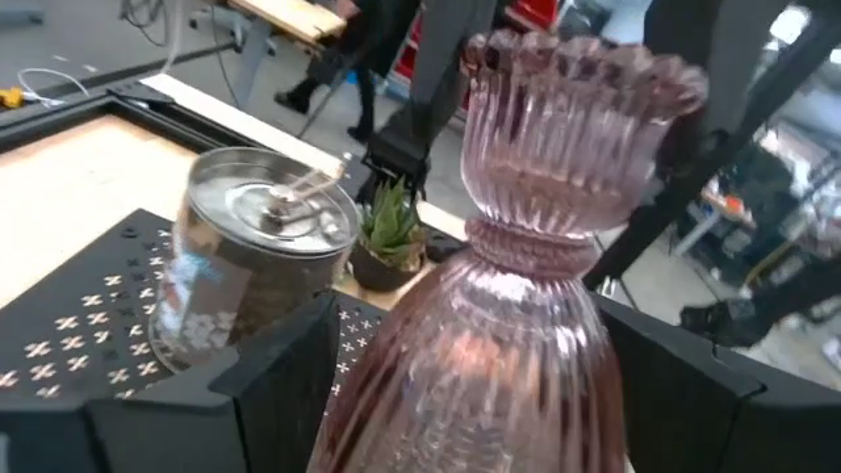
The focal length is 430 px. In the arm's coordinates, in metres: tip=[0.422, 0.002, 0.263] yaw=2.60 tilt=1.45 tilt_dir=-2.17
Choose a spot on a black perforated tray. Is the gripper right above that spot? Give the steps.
Black perforated tray: pixel (74, 337)
Going straight down, the gripper lands: below the image
Gap right in the image ≈ -0.121 m
Gap up in the image ≈ 0.056 m
Image right, in the arm's axes = (cos(yaw), sin(yaw)) = (cos(2.60), sin(2.60)) = (-0.857, 0.516)
Image up, in the arm's axes = (-sin(yaw), cos(yaw)) = (-0.516, -0.857)
Move = gap right × image right + gap up × image up = -0.121 × (-0.857, 0.516) + 0.056 × (-0.516, -0.857) = (0.075, -0.110) m
Goal = tip + move = (0.422, 0.002) + (0.075, -0.110) = (0.497, -0.108) m
Distance to move = √(0.075² + (-0.110)²) = 0.133 m
Lined up (within 0.02 m)? 0.133 ≥ 0.02, so no
